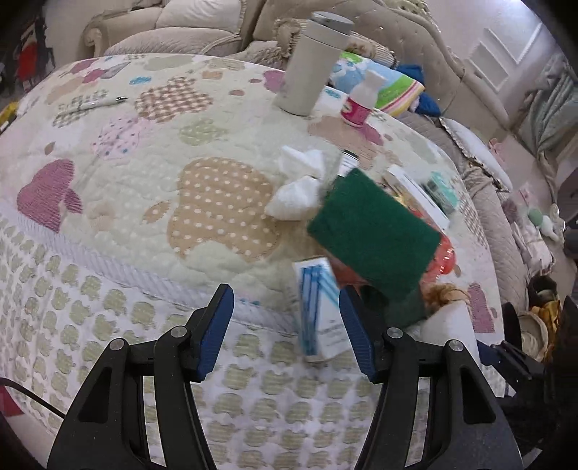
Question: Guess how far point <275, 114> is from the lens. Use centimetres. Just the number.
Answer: 28.6

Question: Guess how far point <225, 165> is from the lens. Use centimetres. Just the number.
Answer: 21.1

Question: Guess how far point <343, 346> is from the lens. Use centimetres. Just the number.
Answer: 12.5

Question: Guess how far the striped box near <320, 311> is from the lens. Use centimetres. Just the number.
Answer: 13.5

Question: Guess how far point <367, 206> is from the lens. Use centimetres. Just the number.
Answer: 15.9

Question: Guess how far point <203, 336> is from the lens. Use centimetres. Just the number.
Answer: 7.1

